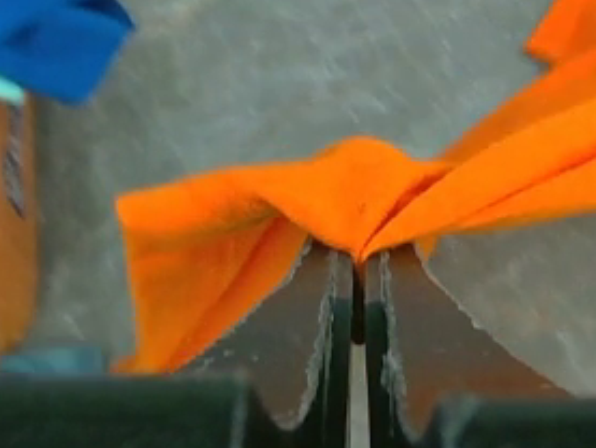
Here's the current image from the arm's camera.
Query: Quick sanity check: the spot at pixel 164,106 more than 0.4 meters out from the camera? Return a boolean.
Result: true
